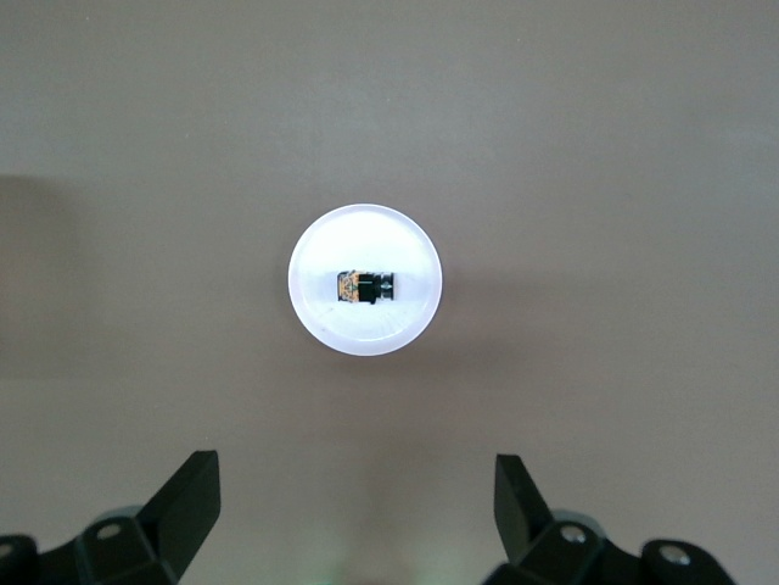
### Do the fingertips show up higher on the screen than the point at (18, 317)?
Nope.

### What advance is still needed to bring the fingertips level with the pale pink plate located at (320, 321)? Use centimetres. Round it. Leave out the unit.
43

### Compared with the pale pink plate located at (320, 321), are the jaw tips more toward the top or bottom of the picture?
Bottom.

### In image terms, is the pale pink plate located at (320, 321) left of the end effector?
Yep.

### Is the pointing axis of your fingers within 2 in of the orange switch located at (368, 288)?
Yep.

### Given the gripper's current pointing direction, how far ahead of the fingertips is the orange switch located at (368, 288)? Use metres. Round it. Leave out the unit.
0.40

